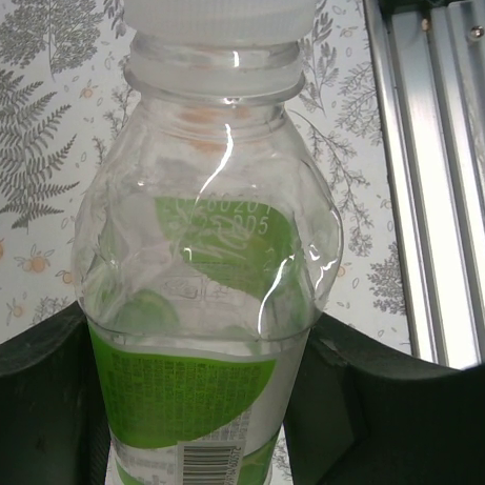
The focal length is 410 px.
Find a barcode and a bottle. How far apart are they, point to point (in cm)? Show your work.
Barcode: pixel (209, 463), depth ~ 10.2 cm
Bottle: pixel (207, 247), depth ~ 7.9 cm
Offset across the image ~ 5.5 cm
Depth offset = 10.2 - 7.9 = 2.3 cm
Distance = sqrt(offset across the image**2 + depth offset**2) = sqrt(5.5**2 + 2.3**2) = 6.0 cm
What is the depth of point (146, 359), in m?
0.083
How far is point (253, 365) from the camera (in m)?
0.081
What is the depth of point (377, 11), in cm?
33.9
